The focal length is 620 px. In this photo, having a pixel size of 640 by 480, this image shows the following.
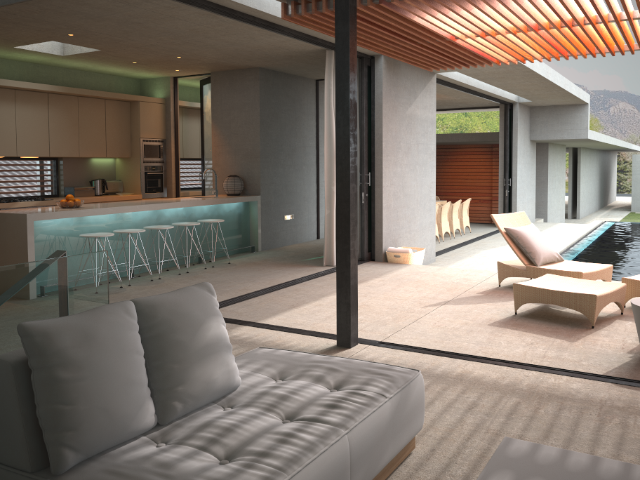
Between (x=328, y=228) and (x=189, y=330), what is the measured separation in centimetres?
598

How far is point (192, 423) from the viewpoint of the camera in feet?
8.13

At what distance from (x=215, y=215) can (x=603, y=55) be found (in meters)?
5.77

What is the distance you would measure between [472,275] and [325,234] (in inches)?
79.4

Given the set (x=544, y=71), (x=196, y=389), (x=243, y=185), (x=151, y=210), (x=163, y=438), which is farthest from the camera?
(x=544, y=71)

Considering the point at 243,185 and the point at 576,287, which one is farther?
the point at 243,185

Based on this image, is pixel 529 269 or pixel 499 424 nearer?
pixel 499 424

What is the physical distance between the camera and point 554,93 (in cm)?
1376

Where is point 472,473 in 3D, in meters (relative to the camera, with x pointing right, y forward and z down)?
(0.69, 2.87, 1.05)

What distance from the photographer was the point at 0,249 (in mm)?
6747

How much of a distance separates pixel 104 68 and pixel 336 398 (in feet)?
28.3

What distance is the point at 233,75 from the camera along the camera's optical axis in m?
10.0

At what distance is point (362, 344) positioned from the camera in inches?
192

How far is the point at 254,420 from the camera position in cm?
247

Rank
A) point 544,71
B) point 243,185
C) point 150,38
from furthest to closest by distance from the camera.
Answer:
point 544,71 → point 243,185 → point 150,38

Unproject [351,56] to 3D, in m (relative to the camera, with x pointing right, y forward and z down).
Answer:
(0.24, 4.53, -1.36)

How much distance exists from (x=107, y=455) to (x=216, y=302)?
814mm

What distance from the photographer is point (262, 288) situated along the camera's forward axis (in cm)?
708

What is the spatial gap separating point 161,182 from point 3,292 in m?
8.48

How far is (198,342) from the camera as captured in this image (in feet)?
8.55

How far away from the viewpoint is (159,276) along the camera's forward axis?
7673 mm

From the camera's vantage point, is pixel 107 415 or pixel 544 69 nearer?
pixel 107 415

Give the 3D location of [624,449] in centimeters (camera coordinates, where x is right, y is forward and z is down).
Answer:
(148, 309, 102)
